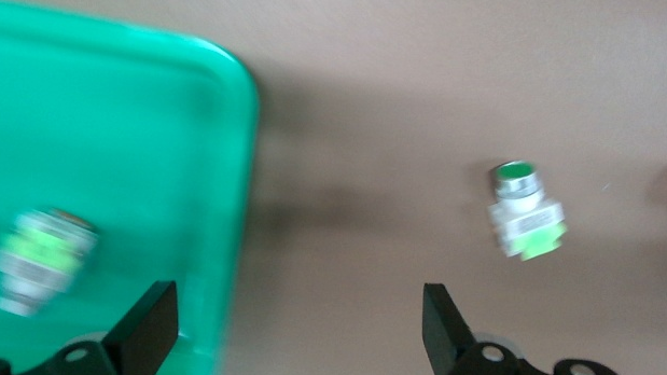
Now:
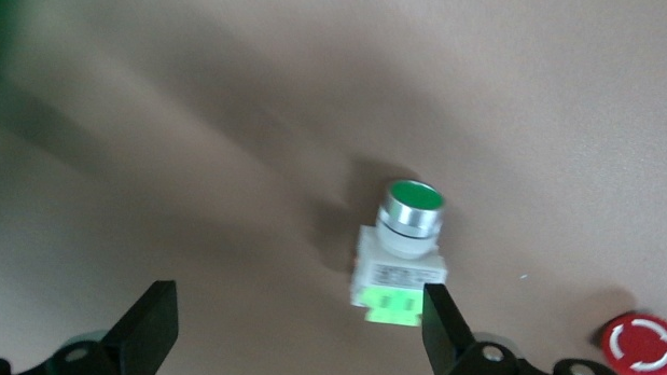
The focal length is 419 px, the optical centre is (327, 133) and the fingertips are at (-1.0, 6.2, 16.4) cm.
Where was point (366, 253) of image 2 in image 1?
[501, 220]
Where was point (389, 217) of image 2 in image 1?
[504, 192]
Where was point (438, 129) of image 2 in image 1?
[506, 126]
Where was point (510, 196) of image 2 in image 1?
[570, 142]
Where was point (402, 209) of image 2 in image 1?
[510, 183]
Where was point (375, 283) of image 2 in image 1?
[519, 233]
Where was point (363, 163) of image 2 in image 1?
[471, 168]
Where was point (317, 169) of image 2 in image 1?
[445, 186]
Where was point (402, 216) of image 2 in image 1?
[512, 187]
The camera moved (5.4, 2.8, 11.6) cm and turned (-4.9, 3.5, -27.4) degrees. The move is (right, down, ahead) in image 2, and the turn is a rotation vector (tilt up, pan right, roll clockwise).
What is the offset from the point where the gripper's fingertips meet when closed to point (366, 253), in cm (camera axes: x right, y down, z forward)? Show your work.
Same point in image 1: (501, 220)
Lens distortion: small
With the camera's turn undone = (501, 220) rotated by (4.9, -3.5, 27.4) degrees = (421, 244)
Shift in x = 421 - 366 = 55 px
Pixels from centre = 421 - 327 = 94 px
Depth = (focal length * move right - pixels from centre * move ahead) / shift = (419 * 5.4 - 94 * 11.6) / 55 = (2262.6 - 1090.4) / 55 = 1172.2 / 55 = 21.3 cm
Right of the camera = (x - centre x) * depth / focal length = (366 - 327) * 21.3 / 419 = 2.0 cm
Down from the camera = (y - centre y) * depth / focal length = (253 - 133) * 21.3 / 419 = 6.1 cm
Offset = (right, down, depth) - fingertips = (2.0, 6.1, 21.3) - (-1.0, 6.2, 16.4) = (3.0, -0.1, 4.9) cm
Would the fingertips close on that exact spot? no
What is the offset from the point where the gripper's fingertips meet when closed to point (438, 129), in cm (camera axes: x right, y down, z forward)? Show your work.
Same point in image 1: (506, 126)
Lens distortion: small
With the camera's turn undone = (506, 126) rotated by (4.9, -3.5, 27.4) degrees = (469, 167)
Shift in y = 167 - 129 = 38 px
Pixels from centre = 167 - 133 = 34 px
Depth = (focal length * move down - pixels from centre * move ahead) / shift = (419 * 2.8 - 34 * 11.6) / 38 = (1173.2 - 394.4) / 38 = 778.8 / 38 = 20.5 cm
Right of the camera = (x - centre x) * depth / focal length = (438 - 327) * 20.5 / 419 = 5.4 cm
Down from the camera = (y - centre y) * depth / focal length = (129 - 133) * 20.5 / 419 = -0.2 cm
Offset = (right, down, depth) - fingertips = (5.4, -0.2, 20.5) - (-1.0, 6.2, 16.4) = (6.4, -6.4, 4.1) cm
Would the fingertips close on that exact spot? no
